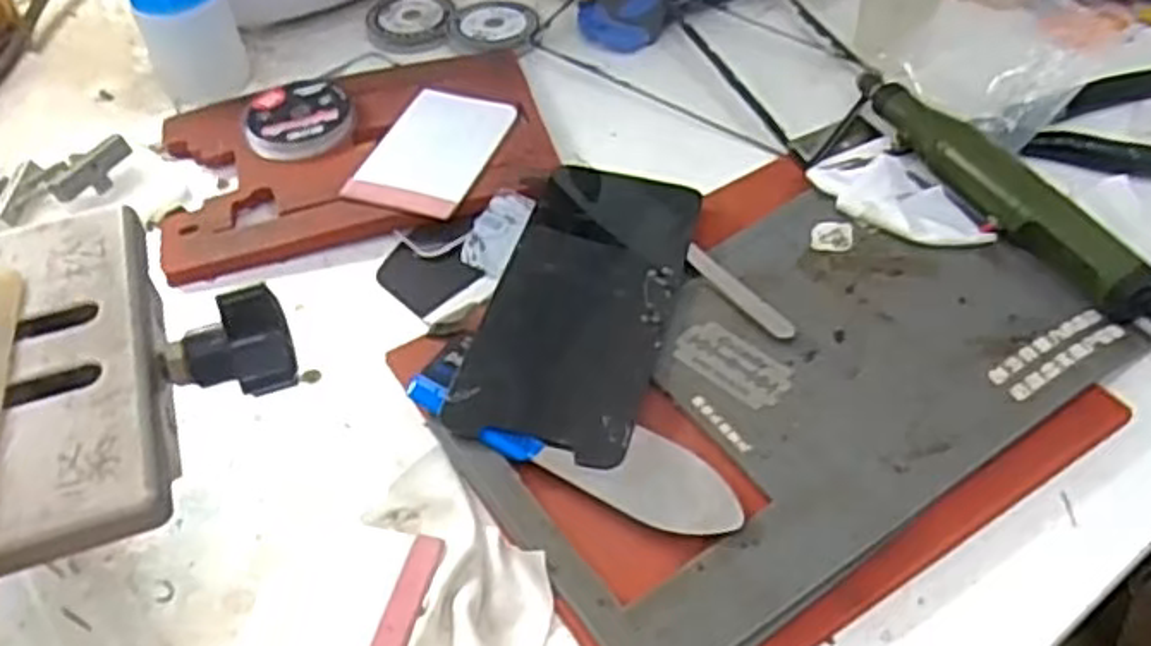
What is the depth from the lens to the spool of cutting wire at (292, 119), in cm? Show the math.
Opposite edges: (242, 121), (355, 121)
Actual size parallel to the image plane ≈ 5.1 cm
Apparent size = 355 − 242 = 113 px
Focal length ≈ 980 px
Distance = focal length × actual size ÷ apparent size = 980 × 5.1 ÷ 113 = 44.2 cm
